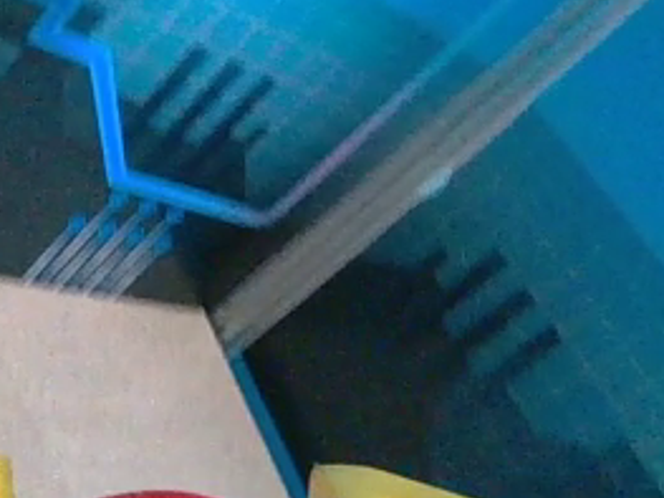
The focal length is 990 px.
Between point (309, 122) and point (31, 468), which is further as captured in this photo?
point (309, 122)

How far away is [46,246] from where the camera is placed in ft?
2.839

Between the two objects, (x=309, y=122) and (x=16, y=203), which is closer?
(x=16, y=203)

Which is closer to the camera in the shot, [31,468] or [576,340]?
[31,468]

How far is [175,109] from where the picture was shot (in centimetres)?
80.0

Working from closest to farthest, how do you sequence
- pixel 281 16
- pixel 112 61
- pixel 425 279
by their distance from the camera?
pixel 112 61
pixel 281 16
pixel 425 279

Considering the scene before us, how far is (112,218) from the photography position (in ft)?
2.882

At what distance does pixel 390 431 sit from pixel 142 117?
1.331ft

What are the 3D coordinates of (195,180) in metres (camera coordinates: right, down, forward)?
(-0.125, -0.062, 0.892)

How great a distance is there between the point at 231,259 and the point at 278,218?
6.9 centimetres

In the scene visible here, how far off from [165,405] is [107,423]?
3.45 inches

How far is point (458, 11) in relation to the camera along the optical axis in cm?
87.3

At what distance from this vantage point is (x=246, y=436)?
100.6 centimetres

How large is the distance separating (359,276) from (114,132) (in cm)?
34.5

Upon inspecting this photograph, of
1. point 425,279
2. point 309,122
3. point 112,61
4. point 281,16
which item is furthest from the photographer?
point 425,279

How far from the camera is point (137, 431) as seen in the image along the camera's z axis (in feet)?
2.893

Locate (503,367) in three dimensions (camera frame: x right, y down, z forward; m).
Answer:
(0.149, 0.104, 0.942)

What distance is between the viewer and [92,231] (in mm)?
878

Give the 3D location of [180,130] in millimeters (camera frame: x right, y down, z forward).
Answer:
(-129, -101, 825)

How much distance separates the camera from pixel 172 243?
96.0cm

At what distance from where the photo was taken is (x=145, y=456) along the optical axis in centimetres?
86.9

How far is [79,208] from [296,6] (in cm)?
26.0

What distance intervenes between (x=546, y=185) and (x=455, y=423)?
0.233m
